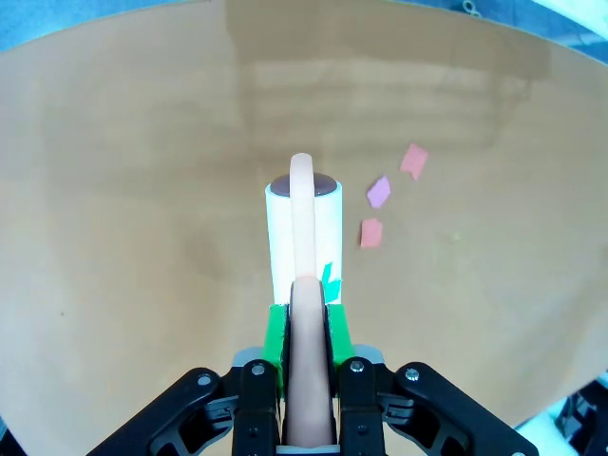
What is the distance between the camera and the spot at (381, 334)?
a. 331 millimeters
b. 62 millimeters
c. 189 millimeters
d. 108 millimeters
a
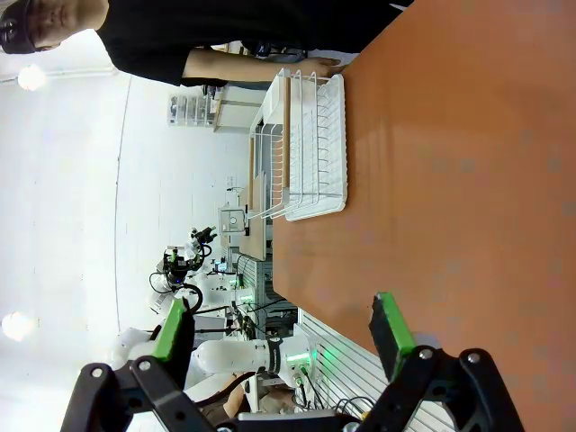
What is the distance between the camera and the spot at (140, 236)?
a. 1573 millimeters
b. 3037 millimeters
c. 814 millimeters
b
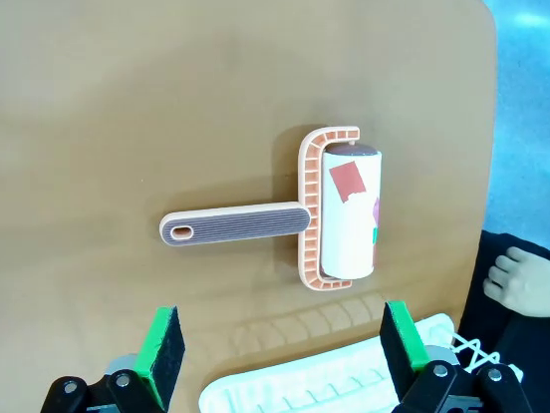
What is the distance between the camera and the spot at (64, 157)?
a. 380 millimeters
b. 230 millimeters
b
